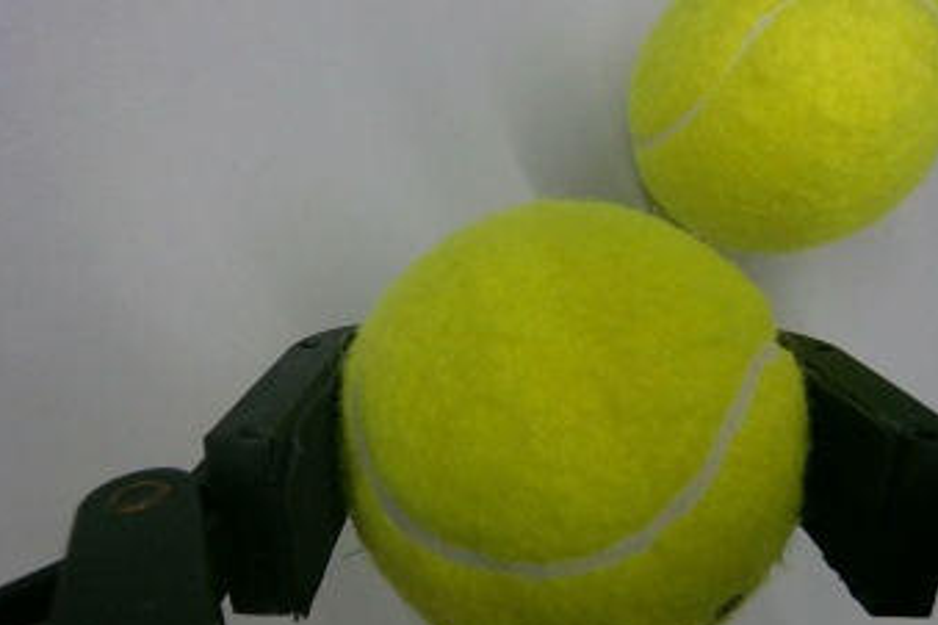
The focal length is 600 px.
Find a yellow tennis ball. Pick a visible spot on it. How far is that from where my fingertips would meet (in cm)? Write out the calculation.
Where the fingertips would meet: at (555, 366), depth ≈ 11.2 cm
Yellow tennis ball: at (576, 407), depth ≈ 6.7 cm
Ahead = object depth − fingertip depth = 6.7 − 11.2 = -4.5 cm
Right of the fingertips ≈ -0.1 cm
Down from the fingertips ≈ 0.2 cm
Total distance = √(ahead² + right² + down²) = √((-4.5)² + (-0.1)² + 0.2²) = 4.5 cm
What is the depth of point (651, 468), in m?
0.07
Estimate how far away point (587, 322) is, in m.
0.07
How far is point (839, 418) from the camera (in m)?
0.08
